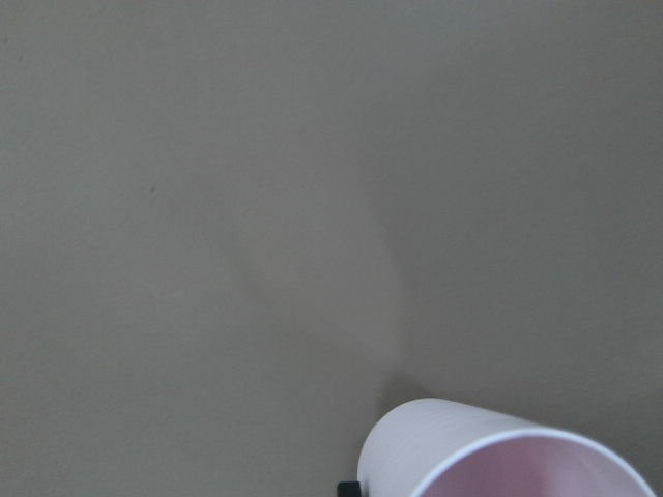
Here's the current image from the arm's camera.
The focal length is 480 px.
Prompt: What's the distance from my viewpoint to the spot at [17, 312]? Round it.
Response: about 21 centimeters

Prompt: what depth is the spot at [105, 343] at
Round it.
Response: about 21 centimeters

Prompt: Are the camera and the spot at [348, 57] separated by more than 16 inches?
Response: no

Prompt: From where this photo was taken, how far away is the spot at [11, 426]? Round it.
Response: about 20 centimeters

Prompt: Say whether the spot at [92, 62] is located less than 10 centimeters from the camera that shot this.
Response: no

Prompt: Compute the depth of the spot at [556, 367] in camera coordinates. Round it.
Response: about 20 centimeters

